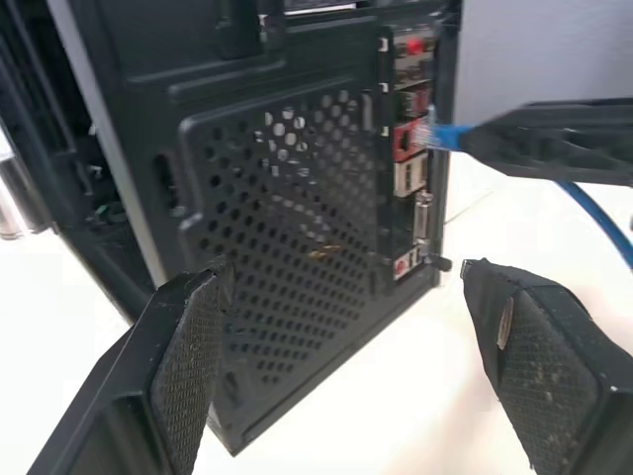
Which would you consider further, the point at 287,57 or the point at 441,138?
the point at 441,138

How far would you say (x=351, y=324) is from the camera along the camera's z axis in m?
0.237

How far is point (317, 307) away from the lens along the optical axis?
20.8 centimetres

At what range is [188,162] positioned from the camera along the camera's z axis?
0.134 metres

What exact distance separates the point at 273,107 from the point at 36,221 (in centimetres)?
39.8

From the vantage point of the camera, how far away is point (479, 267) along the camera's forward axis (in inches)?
3.71

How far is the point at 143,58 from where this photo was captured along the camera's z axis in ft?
0.375

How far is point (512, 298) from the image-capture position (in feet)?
0.252

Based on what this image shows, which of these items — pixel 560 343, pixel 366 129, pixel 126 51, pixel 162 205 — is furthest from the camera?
pixel 366 129

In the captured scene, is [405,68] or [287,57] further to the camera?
[405,68]

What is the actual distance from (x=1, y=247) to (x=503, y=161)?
1.626 feet

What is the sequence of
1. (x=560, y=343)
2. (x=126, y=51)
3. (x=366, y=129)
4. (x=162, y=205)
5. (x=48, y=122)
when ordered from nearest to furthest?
(x=560, y=343), (x=126, y=51), (x=162, y=205), (x=366, y=129), (x=48, y=122)

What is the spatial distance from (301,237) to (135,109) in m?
0.089

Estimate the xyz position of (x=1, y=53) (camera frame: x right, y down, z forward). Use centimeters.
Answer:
(-26.0, -15.3, 31.7)

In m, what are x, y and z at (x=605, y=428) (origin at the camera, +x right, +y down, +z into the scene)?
(0.043, 0.028, 0.057)

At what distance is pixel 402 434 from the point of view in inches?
8.09

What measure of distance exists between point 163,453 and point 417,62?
0.202 metres

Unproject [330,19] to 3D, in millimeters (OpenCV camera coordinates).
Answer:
(6, -89, 156)

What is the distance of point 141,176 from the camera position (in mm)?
125

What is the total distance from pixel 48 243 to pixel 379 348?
0.373 meters

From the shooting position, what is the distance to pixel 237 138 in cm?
14.4

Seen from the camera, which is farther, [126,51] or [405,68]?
[405,68]

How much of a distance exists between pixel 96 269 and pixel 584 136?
0.367 m
